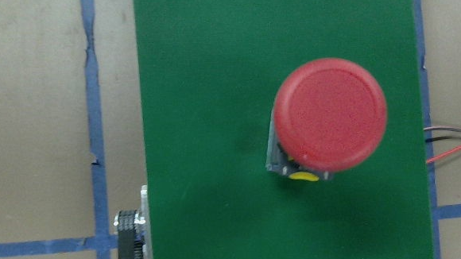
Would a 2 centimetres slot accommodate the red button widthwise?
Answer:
No
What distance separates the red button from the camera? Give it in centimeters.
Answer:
Around 13.3 centimetres
